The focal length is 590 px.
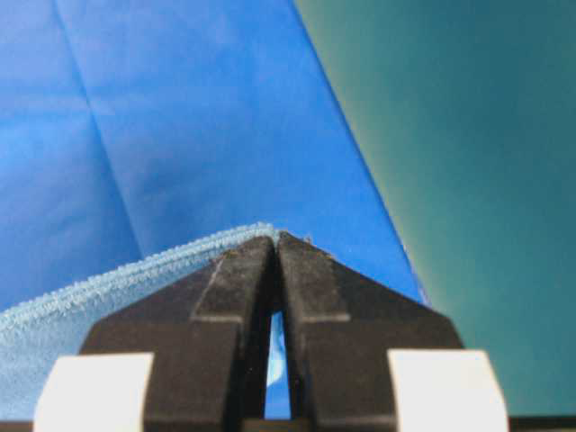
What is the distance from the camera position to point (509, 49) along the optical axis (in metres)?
0.416

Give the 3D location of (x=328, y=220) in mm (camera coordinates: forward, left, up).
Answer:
(380, -29, 2)

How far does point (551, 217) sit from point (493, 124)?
7.8cm

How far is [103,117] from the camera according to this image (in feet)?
1.221

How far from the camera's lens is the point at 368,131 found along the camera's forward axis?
415 millimetres

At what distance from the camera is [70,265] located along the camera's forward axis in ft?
1.092

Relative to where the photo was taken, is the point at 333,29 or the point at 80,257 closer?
the point at 80,257

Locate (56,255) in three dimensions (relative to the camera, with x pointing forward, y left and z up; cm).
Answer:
(33.3, 13.0, -1.7)

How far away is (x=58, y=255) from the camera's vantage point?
1.094 feet

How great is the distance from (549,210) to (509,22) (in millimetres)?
137

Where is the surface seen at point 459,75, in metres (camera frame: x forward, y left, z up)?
(0.442, -0.132, 0.113)

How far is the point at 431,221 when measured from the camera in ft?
1.307

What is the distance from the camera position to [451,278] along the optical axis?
1.264 feet

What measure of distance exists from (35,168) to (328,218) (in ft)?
0.601

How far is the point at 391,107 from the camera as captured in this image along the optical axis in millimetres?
428

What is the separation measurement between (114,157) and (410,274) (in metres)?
0.202

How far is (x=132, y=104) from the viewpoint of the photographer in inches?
14.97

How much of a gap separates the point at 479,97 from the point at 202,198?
219 millimetres

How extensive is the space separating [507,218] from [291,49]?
0.641 ft
